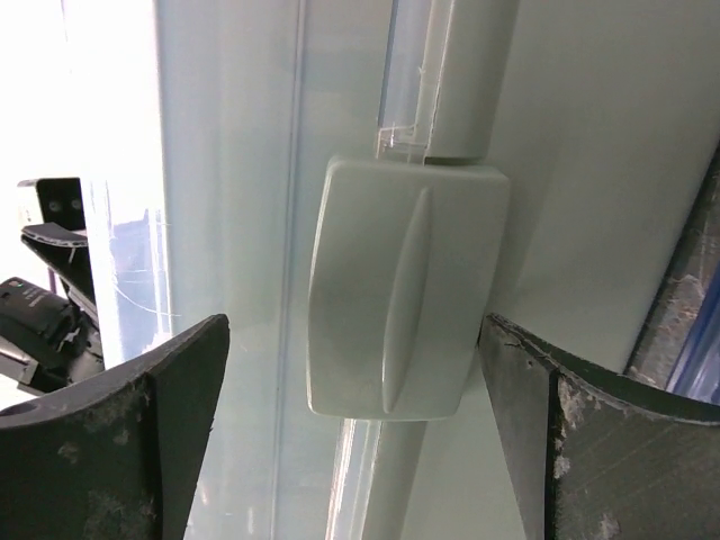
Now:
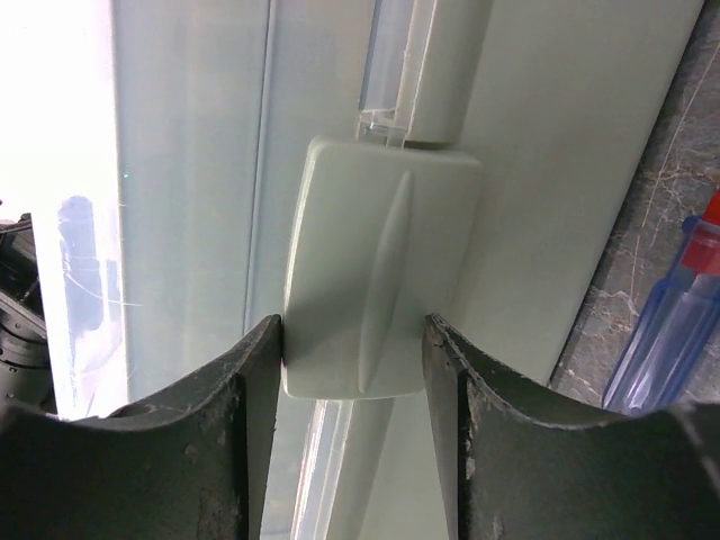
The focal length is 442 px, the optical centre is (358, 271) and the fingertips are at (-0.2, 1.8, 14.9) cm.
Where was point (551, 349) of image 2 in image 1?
[621, 348]
